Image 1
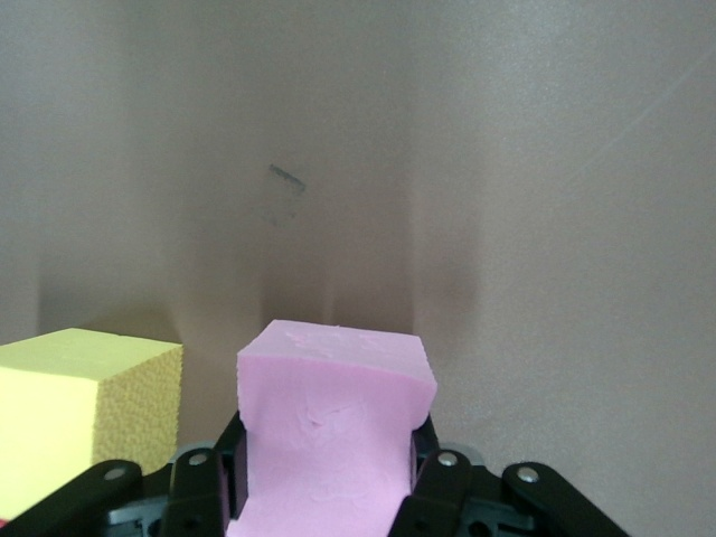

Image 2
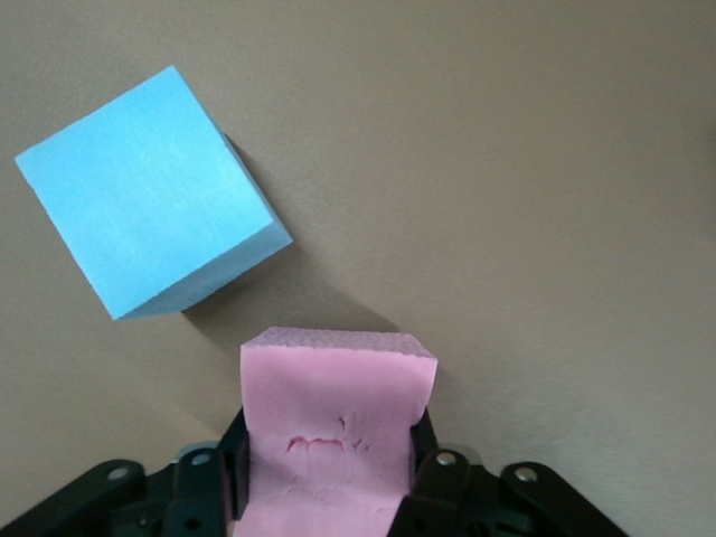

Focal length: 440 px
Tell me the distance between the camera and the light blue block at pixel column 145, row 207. 13.5 centimeters
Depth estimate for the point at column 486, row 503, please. 10.5 centimeters
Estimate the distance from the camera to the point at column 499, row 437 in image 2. 19.8 centimeters
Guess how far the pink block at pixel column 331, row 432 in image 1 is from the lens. 13.0 centimeters
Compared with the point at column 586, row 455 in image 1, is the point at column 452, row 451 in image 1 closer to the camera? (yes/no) Yes
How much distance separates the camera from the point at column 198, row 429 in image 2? 19.1 centimeters
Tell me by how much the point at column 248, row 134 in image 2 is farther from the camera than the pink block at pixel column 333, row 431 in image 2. 6.2 centimeters
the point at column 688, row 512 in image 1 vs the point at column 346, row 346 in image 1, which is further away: The point at column 688, row 512 in image 1
